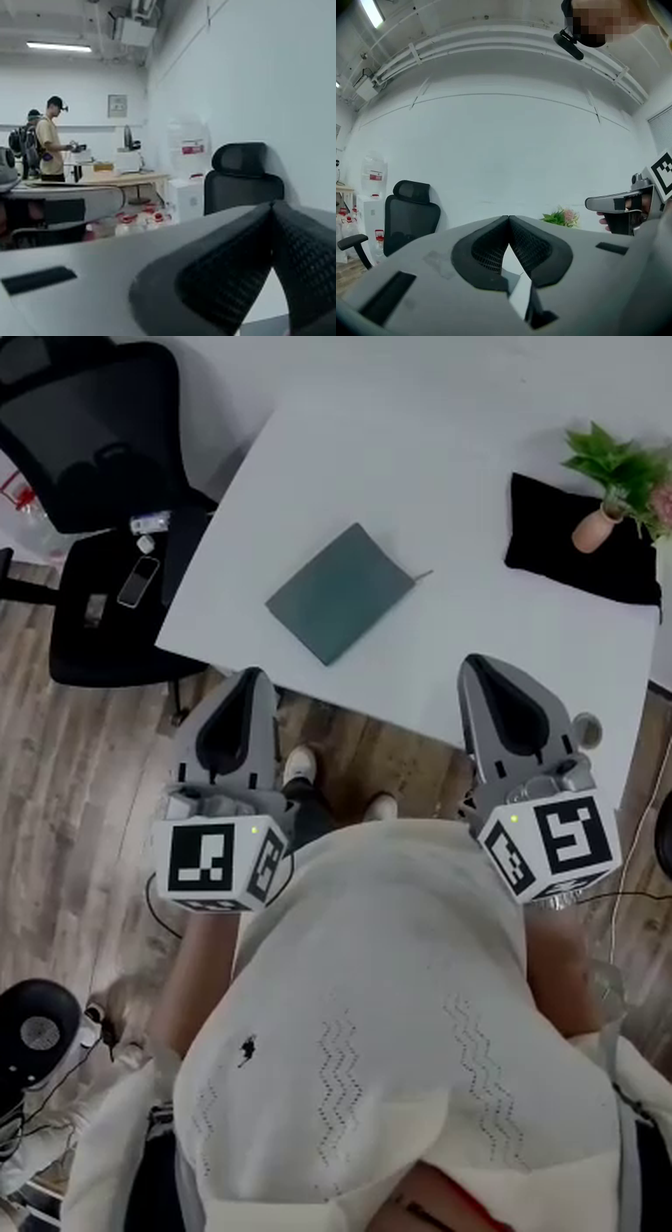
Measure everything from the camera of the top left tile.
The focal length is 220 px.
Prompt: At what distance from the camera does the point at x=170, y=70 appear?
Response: Seen from the camera, the point at x=170, y=70 lies at a depth of 2.74 metres.

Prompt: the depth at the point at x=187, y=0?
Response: The z-distance from the camera to the point at x=187, y=0 is 2.01 metres.

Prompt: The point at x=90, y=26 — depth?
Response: The point at x=90, y=26 is at a depth of 3.89 metres.

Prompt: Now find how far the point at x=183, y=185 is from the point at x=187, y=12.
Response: A straight line from the point at x=187, y=12 to the point at x=183, y=185 would be 1.73 metres long.

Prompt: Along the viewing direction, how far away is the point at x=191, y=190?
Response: The point at x=191, y=190 has a depth from the camera of 1.65 metres.

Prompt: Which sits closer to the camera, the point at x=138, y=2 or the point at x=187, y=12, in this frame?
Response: In the depth comparison of the point at x=138, y=2 and the point at x=187, y=12, the closer one is the point at x=187, y=12.

